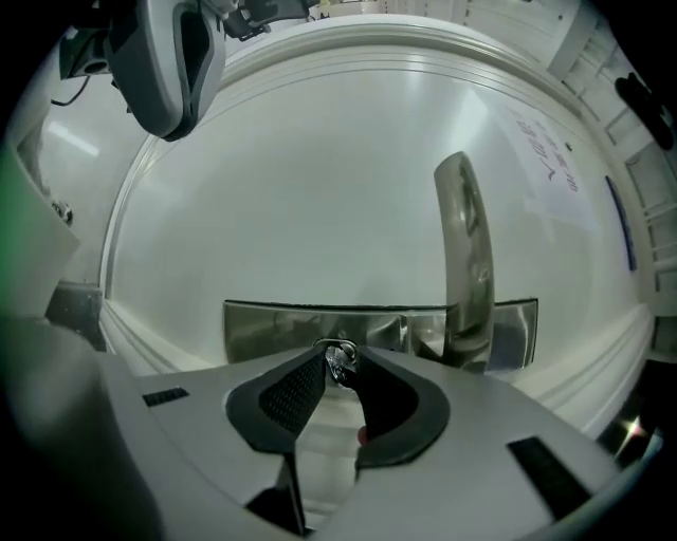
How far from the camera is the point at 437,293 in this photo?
0.123m

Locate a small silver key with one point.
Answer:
(341,365)

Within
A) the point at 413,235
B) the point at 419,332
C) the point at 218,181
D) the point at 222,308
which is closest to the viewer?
the point at 419,332

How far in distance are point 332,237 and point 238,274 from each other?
4.28 inches

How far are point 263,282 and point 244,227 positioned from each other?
0.070 m

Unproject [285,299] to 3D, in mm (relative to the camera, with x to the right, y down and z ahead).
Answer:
(-50, 29, 142)

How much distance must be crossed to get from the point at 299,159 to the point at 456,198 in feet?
0.567

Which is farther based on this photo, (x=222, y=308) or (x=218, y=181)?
(x=218, y=181)

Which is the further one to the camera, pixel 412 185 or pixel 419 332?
pixel 412 185

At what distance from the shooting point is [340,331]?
122 millimetres

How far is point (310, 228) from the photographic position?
0.150 m

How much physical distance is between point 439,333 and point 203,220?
0.300 meters

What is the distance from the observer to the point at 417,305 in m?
0.124

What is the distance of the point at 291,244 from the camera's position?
0.150 m

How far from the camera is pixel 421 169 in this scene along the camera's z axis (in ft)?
0.461

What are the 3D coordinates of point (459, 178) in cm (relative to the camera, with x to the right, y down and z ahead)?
(6.2, -4.7, 6.5)

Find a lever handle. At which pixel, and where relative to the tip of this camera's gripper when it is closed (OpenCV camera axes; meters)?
[467,255], offset (0.067, -0.059, -0.042)

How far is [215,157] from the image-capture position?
0.201 meters

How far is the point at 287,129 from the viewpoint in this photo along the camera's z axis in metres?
0.180

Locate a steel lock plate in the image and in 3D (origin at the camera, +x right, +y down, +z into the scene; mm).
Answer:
(287,321), at (-46, 46, 132)
